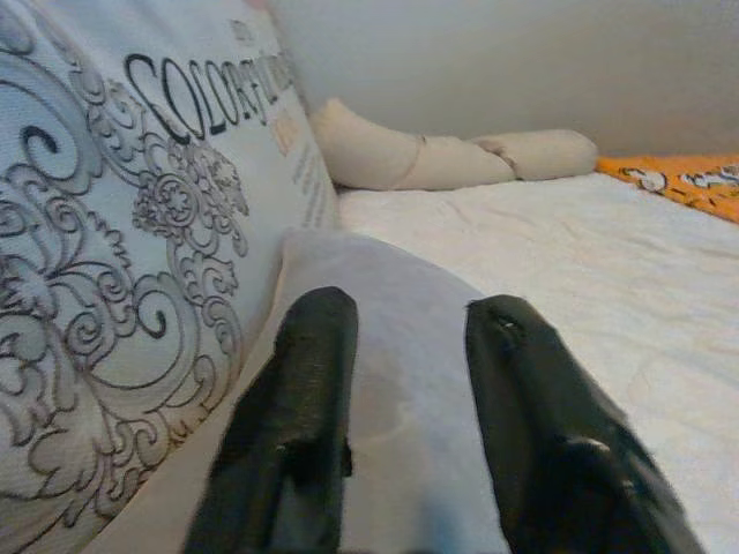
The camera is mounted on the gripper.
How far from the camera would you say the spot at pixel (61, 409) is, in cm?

14.6 cm

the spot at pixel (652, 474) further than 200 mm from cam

No

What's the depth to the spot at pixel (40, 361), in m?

0.143 m

